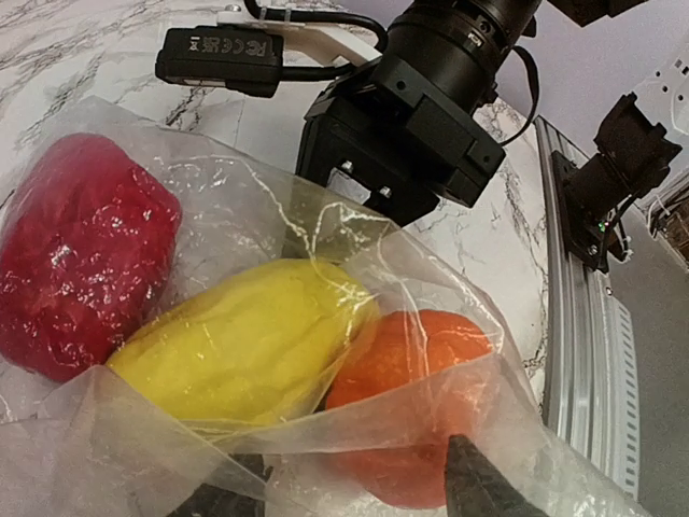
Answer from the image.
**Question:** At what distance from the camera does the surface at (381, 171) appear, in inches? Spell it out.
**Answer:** Six inches

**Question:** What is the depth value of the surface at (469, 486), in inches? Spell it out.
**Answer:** Three inches

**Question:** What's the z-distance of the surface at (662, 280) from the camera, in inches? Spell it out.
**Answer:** Sixteen inches

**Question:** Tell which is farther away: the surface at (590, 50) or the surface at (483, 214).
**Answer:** The surface at (590, 50)

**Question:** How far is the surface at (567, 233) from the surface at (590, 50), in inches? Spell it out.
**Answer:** Thirteen inches

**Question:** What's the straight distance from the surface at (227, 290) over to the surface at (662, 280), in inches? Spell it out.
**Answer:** Twenty-four inches

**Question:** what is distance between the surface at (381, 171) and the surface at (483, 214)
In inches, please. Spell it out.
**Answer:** Seven inches

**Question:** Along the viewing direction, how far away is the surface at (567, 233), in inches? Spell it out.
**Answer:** Thirteen inches

